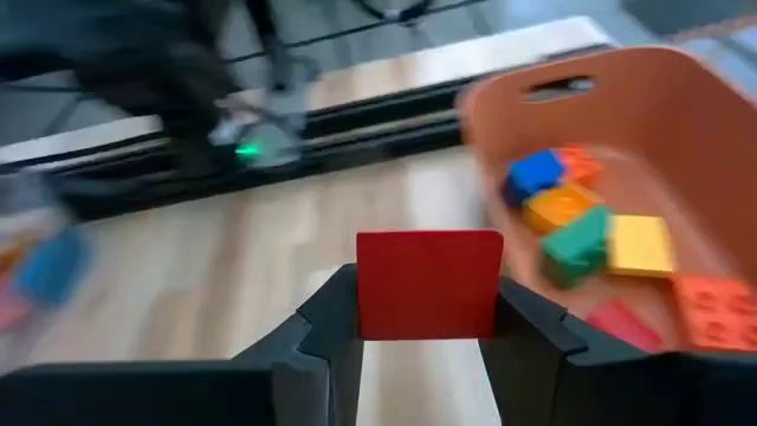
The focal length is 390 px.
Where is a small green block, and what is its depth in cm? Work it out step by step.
Location: (574, 247)
Opposite edges: (542, 272), (606, 233)
Apparent span = sqrt((606 - 542)^2 + (272 - 233)^2) = 75 px
Physical span ≈ 4.2 cm
Depth = focal length * physical span / apparent span = 390 * 4.2 / 75 = 21.8 cm
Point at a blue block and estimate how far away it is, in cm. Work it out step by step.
Location: (535, 175)
Opposite edges: (519, 160), (538, 190)
Apparent span = sqrt((538 - 519)^2 + (190 - 160)^2) = 36 px
Physical span ≈ 2.3 cm
Depth = focal length * physical span / apparent span = 390 * 2.3 / 36 = 24.9 cm
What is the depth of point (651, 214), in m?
0.255
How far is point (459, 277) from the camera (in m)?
0.085
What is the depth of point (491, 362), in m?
0.087
